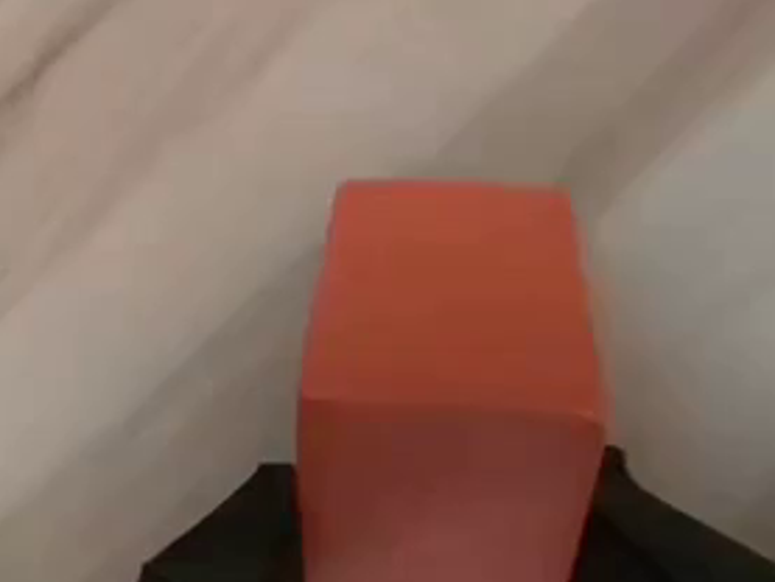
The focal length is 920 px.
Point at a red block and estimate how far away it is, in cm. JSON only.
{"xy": [449, 412], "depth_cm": 8.5}
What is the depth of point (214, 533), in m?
0.09
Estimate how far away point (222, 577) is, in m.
0.08
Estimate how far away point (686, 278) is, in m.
0.10
